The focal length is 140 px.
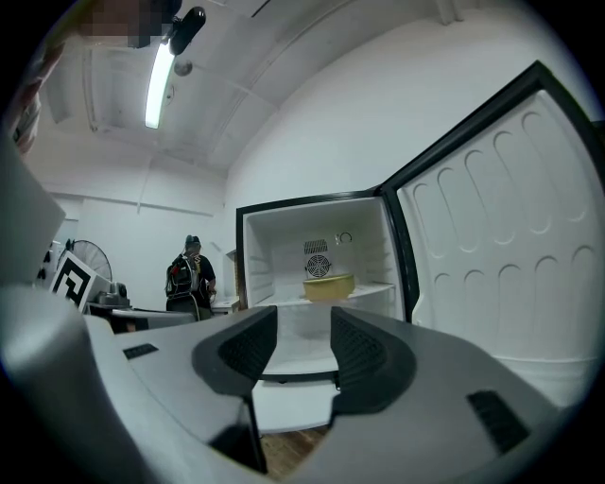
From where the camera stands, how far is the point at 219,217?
2.347 metres

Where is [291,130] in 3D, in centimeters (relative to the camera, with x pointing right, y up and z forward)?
(-12.0, 110.9, 125.1)

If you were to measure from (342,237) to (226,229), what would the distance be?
2217mm

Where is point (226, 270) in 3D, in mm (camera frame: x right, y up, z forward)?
(-1254, -517, 2130)

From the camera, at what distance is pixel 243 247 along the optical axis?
0.344 metres

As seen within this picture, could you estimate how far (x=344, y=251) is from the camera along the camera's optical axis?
529 mm

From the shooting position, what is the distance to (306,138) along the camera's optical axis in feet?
3.608

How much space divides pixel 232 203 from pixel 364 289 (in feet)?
7.676

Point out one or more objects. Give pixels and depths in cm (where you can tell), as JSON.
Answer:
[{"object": "container", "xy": [330, 287], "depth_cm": 30.2}, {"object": "backpack", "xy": [189, 273]}]

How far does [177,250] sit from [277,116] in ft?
7.718

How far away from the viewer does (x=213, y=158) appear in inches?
85.33

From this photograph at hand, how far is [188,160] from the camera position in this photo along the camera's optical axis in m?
2.034

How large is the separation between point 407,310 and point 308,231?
0.406m

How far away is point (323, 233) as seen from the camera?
0.551 meters

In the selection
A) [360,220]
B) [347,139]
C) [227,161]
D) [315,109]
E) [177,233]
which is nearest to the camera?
[360,220]

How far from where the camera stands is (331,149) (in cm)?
92.9

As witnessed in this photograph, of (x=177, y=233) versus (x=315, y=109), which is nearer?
(x=315, y=109)

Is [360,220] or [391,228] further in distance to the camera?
[360,220]
